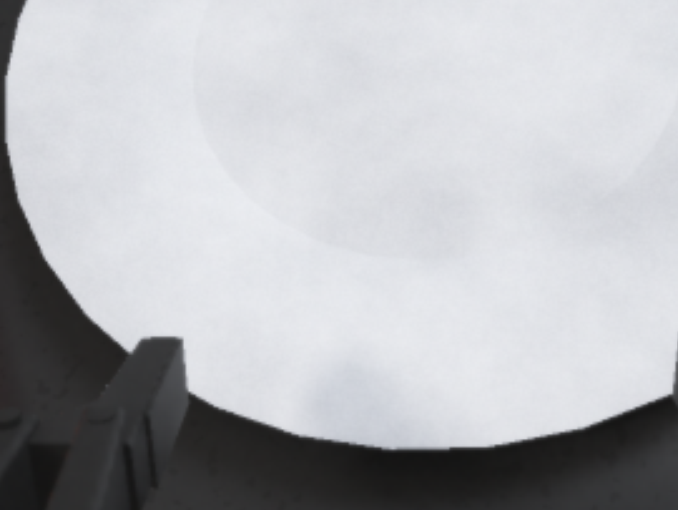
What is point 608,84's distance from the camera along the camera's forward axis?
260 millimetres

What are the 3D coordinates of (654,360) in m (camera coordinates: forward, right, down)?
(0.213, 0.073, 0.025)

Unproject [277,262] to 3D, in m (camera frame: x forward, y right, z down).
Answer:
(0.247, -0.016, 0.002)

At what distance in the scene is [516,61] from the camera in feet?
0.88

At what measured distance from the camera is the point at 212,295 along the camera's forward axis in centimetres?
24.1

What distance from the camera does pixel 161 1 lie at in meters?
0.29

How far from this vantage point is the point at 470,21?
277 mm

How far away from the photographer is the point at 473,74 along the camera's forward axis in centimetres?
26.8

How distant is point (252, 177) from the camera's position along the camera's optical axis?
26.4 cm

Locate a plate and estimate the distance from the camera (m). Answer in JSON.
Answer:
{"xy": [455, 84], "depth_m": 0.268}

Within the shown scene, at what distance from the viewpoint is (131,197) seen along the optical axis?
0.26 meters
